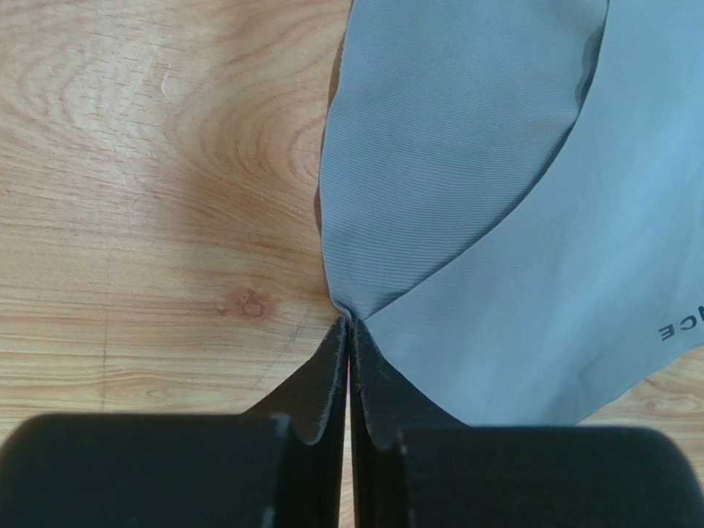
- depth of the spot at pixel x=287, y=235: 0.135 meters
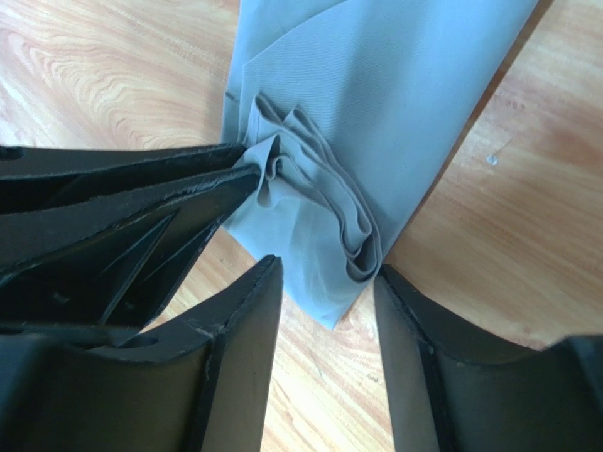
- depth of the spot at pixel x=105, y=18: 0.225 meters
